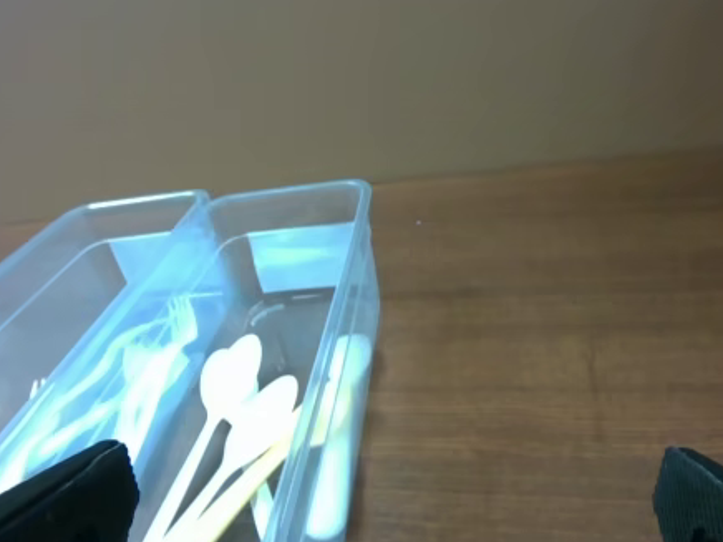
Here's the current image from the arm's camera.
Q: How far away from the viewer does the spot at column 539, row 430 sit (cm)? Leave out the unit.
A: 30.0
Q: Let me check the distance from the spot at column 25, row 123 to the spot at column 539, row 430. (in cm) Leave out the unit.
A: 69.3
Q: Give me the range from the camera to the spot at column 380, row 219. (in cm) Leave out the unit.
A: 55.3
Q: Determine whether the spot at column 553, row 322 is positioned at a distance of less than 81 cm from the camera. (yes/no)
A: yes
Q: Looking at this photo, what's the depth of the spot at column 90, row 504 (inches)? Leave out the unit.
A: 3.3
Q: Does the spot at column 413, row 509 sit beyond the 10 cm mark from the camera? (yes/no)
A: yes
